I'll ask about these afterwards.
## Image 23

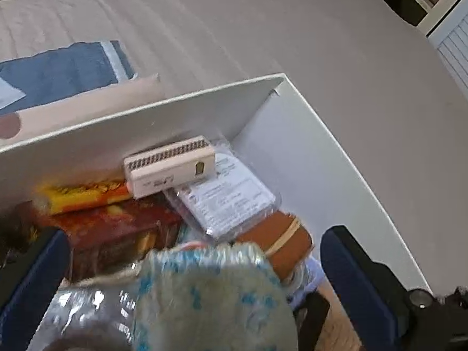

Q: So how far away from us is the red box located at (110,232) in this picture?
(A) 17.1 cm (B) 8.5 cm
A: A
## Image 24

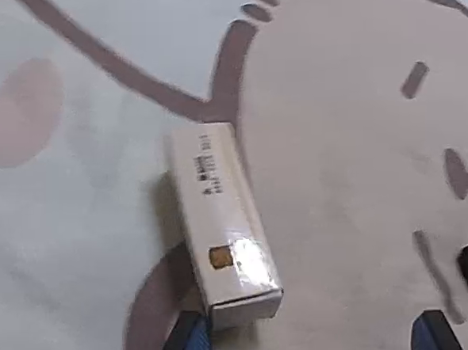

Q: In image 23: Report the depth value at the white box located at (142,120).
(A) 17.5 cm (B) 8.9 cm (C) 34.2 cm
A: A
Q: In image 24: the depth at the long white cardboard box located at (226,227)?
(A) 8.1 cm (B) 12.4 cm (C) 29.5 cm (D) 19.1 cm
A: B
